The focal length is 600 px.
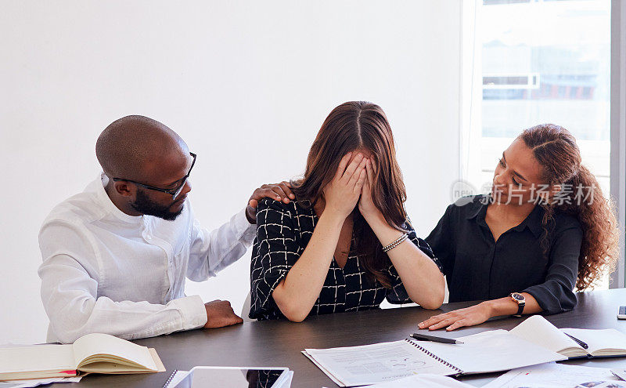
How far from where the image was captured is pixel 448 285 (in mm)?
2227

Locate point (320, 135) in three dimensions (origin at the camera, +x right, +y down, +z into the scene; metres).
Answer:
(0.02, -0.18, 1.90)

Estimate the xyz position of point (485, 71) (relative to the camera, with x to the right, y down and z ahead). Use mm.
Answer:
(1318, -933, 4586)

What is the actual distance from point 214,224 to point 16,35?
1390mm

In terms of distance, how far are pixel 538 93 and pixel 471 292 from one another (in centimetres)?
272

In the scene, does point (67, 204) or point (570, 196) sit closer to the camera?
point (67, 204)

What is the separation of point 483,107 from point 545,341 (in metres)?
3.36

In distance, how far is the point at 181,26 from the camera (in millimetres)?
3240

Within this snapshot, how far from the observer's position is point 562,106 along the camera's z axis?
14.0 feet

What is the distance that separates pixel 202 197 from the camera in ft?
11.1

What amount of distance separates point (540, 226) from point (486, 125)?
104 inches

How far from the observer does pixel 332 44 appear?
3941 millimetres

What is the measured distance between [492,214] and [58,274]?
1482 mm

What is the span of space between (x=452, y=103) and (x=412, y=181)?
0.70 metres

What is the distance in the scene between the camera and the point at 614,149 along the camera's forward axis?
10.4ft

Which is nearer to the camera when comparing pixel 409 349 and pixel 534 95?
pixel 409 349

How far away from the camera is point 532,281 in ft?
6.84

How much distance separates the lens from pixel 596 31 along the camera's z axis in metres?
4.09

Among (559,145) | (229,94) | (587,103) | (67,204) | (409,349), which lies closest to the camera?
(409,349)

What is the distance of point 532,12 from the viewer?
171 inches

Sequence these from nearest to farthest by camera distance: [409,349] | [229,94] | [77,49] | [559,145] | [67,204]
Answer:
[409,349] → [67,204] → [559,145] → [77,49] → [229,94]

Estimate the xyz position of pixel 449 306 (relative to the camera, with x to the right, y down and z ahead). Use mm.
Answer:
(427, 353, 1878)
